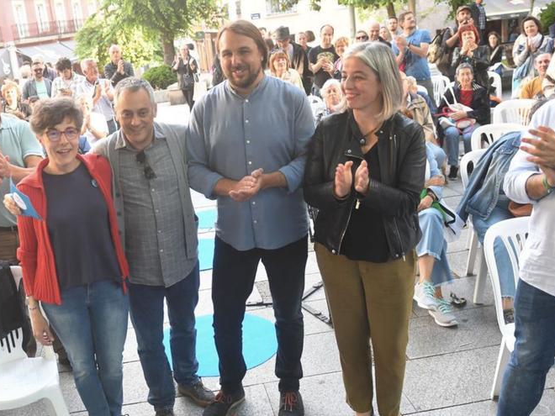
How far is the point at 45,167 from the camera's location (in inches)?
95.8

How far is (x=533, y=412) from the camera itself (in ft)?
9.00

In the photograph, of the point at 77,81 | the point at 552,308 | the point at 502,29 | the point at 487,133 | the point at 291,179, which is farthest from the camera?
the point at 502,29

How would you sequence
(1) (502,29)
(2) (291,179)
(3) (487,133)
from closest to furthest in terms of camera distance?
1. (2) (291,179)
2. (3) (487,133)
3. (1) (502,29)

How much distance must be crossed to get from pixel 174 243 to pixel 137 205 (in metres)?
0.23

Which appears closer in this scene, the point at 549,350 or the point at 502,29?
the point at 549,350

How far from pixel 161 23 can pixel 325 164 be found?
19116 mm

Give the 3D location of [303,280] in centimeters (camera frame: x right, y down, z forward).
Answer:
(12, 34, 275)

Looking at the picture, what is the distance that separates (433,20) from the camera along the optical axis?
2475 cm

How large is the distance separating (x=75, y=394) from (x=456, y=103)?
563 cm

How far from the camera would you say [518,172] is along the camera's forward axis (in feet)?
7.20

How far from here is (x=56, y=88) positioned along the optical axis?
8.48 m

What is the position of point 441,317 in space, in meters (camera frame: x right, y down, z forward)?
(1.03, 0.69, 3.65)

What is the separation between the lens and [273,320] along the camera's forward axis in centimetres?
396

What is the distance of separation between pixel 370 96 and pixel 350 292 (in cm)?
82

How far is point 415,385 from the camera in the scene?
3059 millimetres

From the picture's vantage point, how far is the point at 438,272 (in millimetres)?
3879

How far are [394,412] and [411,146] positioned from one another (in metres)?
1.19

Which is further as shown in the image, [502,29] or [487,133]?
[502,29]

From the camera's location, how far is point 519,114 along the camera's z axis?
5876 millimetres

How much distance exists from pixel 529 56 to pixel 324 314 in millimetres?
5835

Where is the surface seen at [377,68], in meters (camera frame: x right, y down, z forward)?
(0.38, -0.54, 2.25)

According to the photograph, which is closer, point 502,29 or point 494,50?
point 494,50
